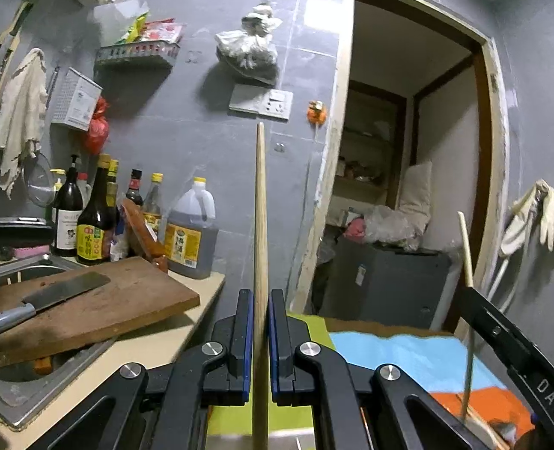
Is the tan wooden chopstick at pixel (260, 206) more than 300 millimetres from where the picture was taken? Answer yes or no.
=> no
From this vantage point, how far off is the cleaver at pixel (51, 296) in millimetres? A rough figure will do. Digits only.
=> 294
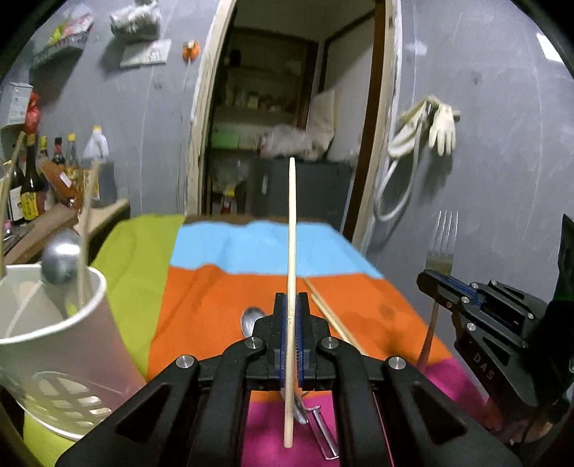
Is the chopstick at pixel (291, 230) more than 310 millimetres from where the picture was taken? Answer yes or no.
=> no
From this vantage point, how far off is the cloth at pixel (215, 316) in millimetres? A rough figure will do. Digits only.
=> 231
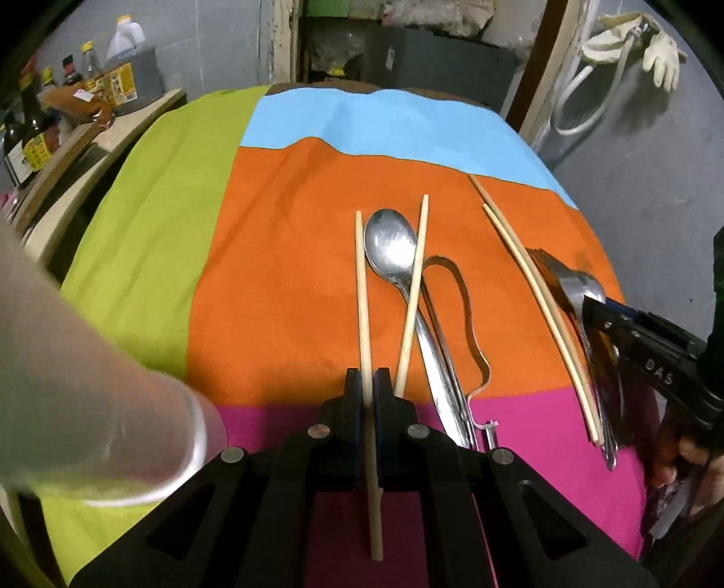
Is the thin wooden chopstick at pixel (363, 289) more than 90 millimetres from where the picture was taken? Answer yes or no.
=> yes
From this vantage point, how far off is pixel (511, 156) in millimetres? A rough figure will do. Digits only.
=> 244
